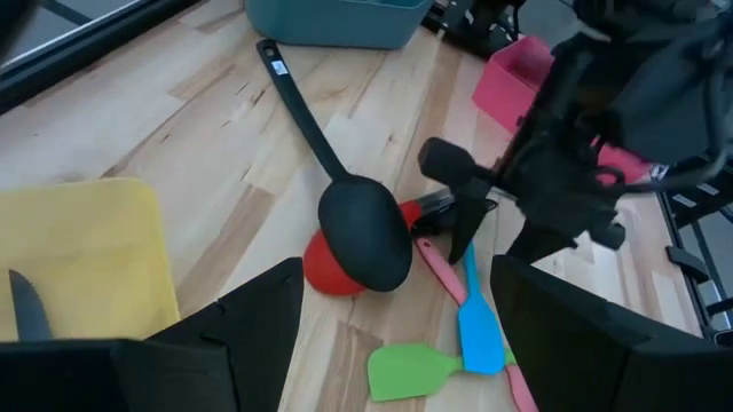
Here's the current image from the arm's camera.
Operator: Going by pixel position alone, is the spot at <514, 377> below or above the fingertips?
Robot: Below.
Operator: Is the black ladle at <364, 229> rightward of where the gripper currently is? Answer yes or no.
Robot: No.
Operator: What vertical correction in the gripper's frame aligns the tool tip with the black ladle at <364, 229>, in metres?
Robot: 0.058 down
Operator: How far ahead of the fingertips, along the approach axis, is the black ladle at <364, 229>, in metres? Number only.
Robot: 0.172
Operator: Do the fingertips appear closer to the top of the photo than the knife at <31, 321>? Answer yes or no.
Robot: Yes.
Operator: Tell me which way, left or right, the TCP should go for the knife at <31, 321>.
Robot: left
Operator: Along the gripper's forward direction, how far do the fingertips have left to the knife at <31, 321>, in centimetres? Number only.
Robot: 8.8
